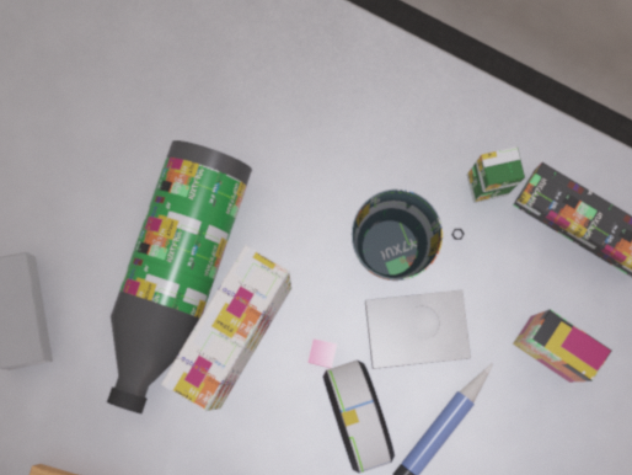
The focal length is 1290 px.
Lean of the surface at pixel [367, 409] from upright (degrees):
84
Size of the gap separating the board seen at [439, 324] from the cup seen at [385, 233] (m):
0.015
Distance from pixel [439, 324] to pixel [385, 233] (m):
0.089
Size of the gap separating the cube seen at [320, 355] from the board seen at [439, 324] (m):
0.027
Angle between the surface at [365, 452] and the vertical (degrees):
51
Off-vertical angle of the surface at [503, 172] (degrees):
90
